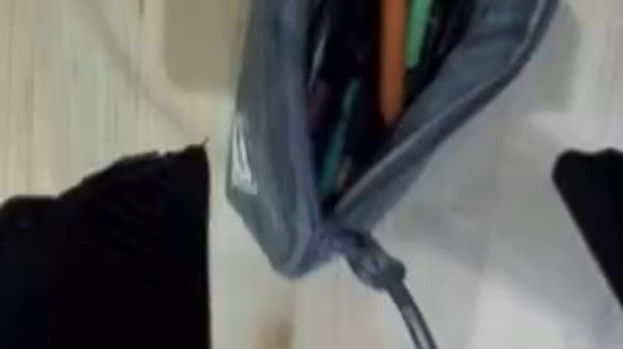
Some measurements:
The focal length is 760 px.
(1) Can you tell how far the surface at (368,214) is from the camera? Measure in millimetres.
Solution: 307 millimetres
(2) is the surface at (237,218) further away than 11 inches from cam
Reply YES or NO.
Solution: YES
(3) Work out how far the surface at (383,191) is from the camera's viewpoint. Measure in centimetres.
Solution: 30 centimetres
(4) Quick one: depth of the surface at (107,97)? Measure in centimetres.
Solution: 38 centimetres
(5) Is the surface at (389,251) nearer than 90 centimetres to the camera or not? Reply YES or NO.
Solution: YES
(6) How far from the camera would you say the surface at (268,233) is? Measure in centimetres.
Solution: 33 centimetres
